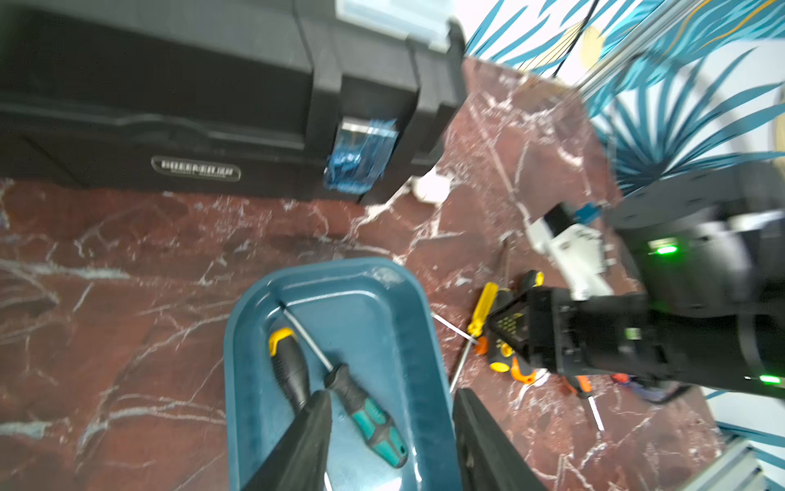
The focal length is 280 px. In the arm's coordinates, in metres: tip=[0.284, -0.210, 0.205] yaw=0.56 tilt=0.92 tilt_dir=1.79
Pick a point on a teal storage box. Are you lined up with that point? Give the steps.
Teal storage box: pixel (429, 340)
Going straight down, the gripper lands at: (312, 377)
Offset right in the image: about 0.094 m
Offset up in the image: about 0.029 m
Image right, in the arm's axes = (cos(yaw), sin(yaw)) = (cos(0.56), sin(0.56)) = (0.847, 0.531)
Image up, in the arm's axes = (-sin(yaw), cos(yaw)) = (-0.531, 0.847)
Move = offset right * image right + offset up * image up = 0.094 * (0.847, 0.531) + 0.029 * (-0.531, 0.847) = (0.064, 0.074) m
New position = tip + move = (0.284, -0.210) + (0.064, 0.074) = (0.348, -0.136) m
Length of the move = sqrt(0.064^2 + 0.074^2) = 0.098 m
Lined up (within 0.02 m)? 0.098 >= 0.02, so no
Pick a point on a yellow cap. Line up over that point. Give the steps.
Yellow cap: pixel (281, 336)
Going straight down, the gripper lands at: (312, 377)
Offset right in the image: about -0.031 m
Offset up in the image: about 0.030 m
Image right, in the arm's axes = (cos(yaw), sin(yaw)) = (cos(0.56), sin(0.56)) = (0.847, 0.531)
Image up, in the arm's axes = (-sin(yaw), cos(yaw)) = (-0.531, 0.847)
Move = offset right * image right + offset up * image up = -0.031 * (0.847, 0.531) + 0.030 * (-0.531, 0.847) = (-0.042, 0.009) m
New position = tip + move = (0.284, -0.210) + (-0.042, 0.009) = (0.242, -0.201) m
Length of the move = sqrt((-0.042)^2 + 0.009^2) = 0.043 m
Already lined up (within 0.02 m)? 0.043 >= 0.02, so no
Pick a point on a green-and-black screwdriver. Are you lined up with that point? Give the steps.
Green-and-black screwdriver: pixel (370, 418)
Going straight down, the gripper lands at: (312, 377)
Offset right in the image: about 0.049 m
Offset up in the image: about -0.031 m
Image right, in the arm's axes = (cos(yaw), sin(yaw)) = (cos(0.56), sin(0.56)) = (0.847, 0.531)
Image up, in the arm's axes = (-sin(yaw), cos(yaw)) = (-0.531, 0.847)
Move = offset right * image right + offset up * image up = 0.049 * (0.847, 0.531) + (-0.031) * (-0.531, 0.847) = (0.058, 0.000) m
New position = tip + move = (0.284, -0.210) + (0.058, 0.000) = (0.342, -0.210) m
Length of the move = sqrt(0.058^2 + 0.000^2) = 0.058 m
Lined up (within 0.02 m)? 0.058 >= 0.02, so no
